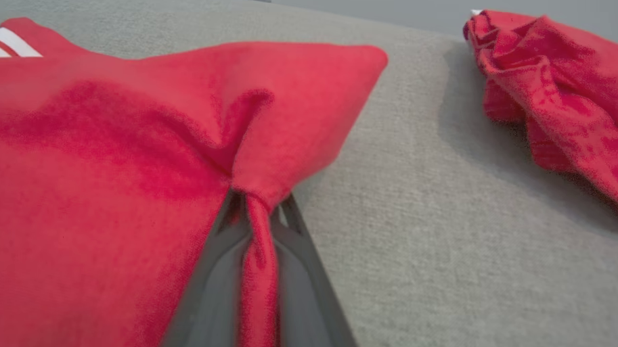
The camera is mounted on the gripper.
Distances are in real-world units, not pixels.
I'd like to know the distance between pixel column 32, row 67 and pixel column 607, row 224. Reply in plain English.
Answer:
Pixel column 607, row 224 lies at a distance from pixel column 32, row 67 of about 11.4in.
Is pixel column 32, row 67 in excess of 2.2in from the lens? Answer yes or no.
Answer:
Yes
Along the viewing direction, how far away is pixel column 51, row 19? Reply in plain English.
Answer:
Relative to the camera, pixel column 51, row 19 sits at a depth of 7.6in.
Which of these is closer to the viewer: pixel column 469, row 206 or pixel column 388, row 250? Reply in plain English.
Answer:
Out of pixel column 469, row 206 and pixel column 388, row 250, closest to the camera is pixel column 388, row 250.
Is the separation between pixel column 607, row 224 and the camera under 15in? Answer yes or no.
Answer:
Yes
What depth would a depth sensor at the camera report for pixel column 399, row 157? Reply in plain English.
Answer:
The distance from the camera to pixel column 399, row 157 is 6.8in.
